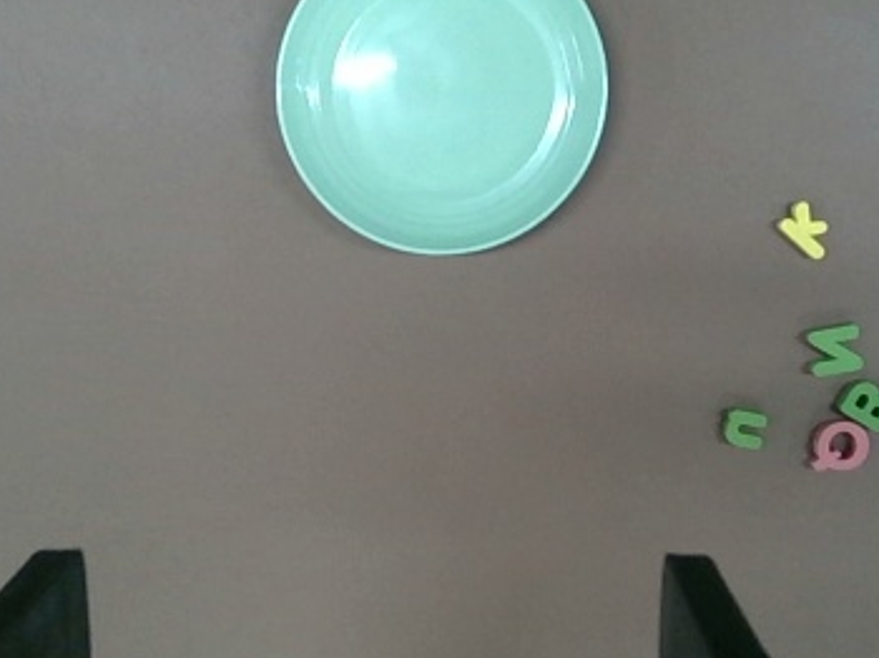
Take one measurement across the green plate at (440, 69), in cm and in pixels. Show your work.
Real size ~ 19.7 cm
Opposite edges: (280, 86), (606, 86)
Size in the image = 606 - 280 = 326 px
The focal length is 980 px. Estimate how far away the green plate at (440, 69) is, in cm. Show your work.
Depth = focal length * real size / size in the image = 980 * 19.7 / 326 = 59.2 cm
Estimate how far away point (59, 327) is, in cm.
63.7
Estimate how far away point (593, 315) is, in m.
0.624
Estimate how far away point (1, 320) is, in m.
0.638
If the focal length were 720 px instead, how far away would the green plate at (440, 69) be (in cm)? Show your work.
Depth = focal length * real size / size in the image = 720 * 19.7 / 326 = 43.5 cm
